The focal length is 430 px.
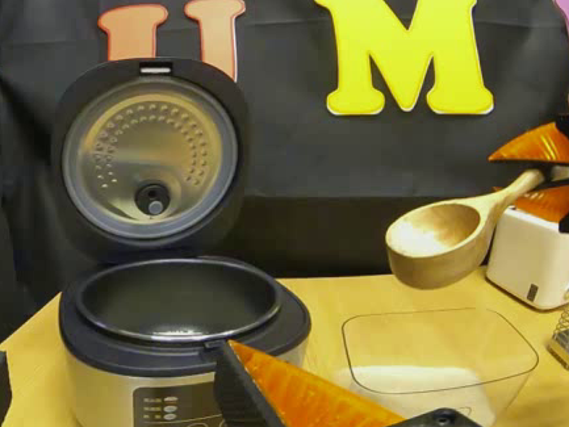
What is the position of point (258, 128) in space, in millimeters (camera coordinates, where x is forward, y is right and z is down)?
(750, -44, -175)

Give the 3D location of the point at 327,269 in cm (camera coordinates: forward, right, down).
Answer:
(80.8, 8.9, 12.2)

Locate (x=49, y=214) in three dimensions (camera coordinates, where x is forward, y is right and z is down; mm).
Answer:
(804, -509, 10)

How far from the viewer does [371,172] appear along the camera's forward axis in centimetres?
75.1

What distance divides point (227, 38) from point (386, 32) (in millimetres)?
306

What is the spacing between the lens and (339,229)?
781mm

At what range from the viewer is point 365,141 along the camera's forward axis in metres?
0.740

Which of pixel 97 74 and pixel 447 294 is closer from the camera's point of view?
pixel 97 74

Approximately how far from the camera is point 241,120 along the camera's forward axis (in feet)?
1.389

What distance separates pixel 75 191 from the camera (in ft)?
1.276

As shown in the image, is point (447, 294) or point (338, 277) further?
point (338, 277)

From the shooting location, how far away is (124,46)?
73.9cm

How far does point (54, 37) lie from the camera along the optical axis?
71.8 cm

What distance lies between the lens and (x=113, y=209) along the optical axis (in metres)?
0.418

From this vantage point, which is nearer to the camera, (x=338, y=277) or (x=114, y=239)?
(x=114, y=239)

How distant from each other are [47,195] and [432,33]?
2.871ft

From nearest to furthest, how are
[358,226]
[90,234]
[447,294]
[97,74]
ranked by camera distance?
[97,74], [90,234], [447,294], [358,226]

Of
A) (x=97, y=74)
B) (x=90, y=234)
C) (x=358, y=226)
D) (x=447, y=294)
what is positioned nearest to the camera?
(x=97, y=74)

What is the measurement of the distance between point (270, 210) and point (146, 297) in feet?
1.321

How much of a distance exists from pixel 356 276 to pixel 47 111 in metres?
0.735

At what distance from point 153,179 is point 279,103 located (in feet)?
1.270

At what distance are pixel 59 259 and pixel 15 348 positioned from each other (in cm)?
42.9

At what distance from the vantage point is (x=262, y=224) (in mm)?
783
